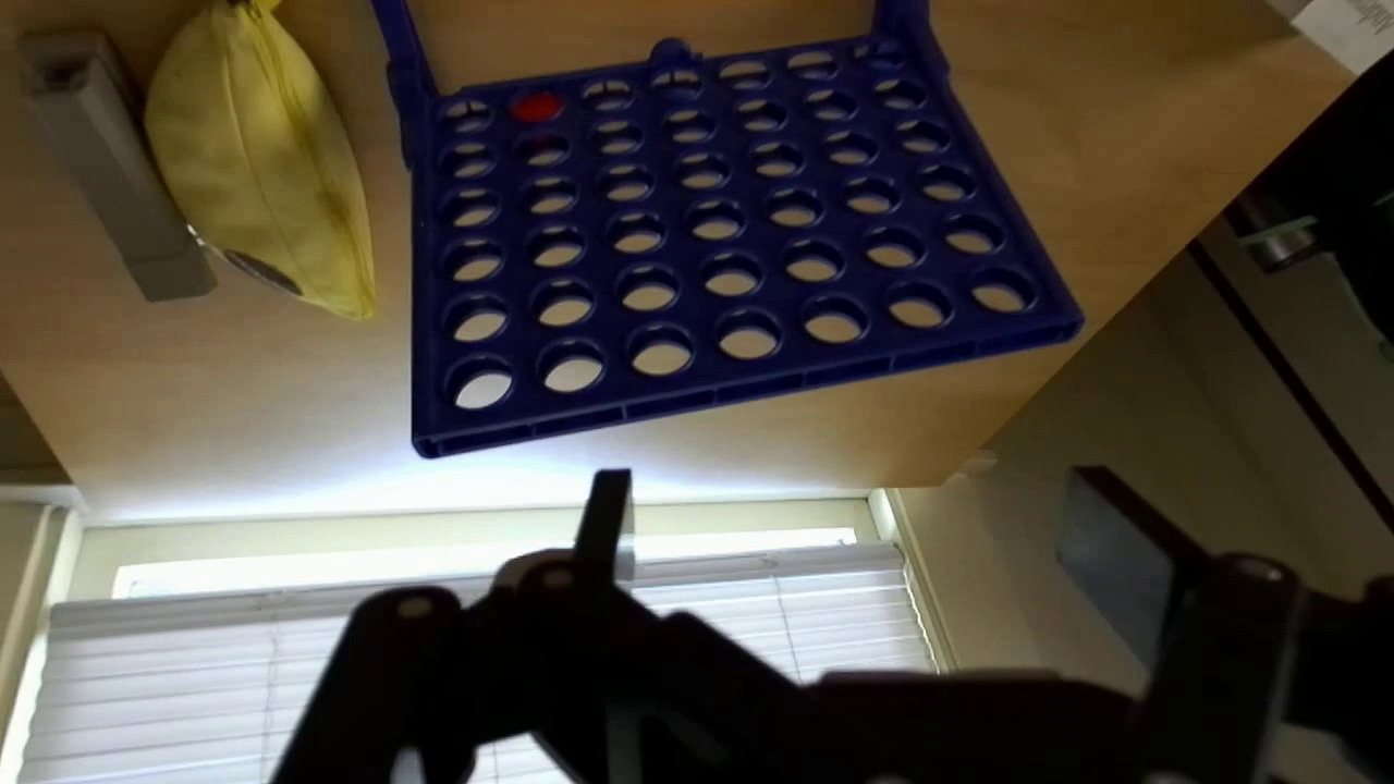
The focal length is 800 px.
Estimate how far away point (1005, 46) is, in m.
0.491
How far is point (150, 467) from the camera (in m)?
0.688
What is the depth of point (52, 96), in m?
0.371
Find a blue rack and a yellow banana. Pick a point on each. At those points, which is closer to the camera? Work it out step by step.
Blue rack: at (749, 190), depth ≈ 34.9 cm
Yellow banana: at (261, 164), depth ≈ 41.6 cm
Depths: 34.9 < 41.6
Closer to the camera: blue rack
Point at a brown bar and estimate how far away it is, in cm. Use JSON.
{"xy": [122, 181], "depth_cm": 41.2}
